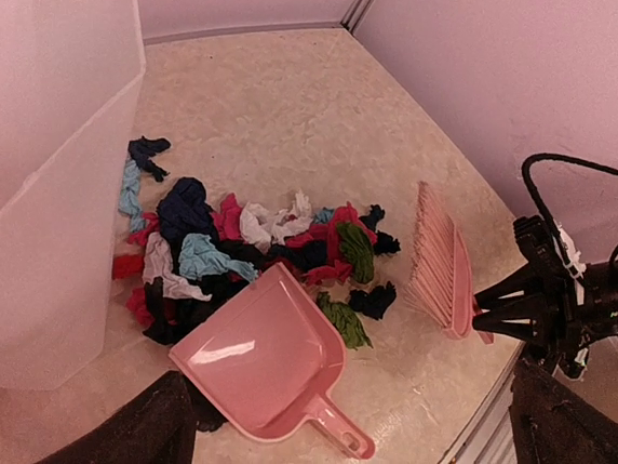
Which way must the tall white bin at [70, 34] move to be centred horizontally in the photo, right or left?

Right.

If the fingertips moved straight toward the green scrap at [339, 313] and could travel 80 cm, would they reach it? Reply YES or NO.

YES.

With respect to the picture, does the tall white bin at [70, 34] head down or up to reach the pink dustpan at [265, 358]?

Down.

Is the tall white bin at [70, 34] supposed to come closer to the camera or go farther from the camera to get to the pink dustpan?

Farther.

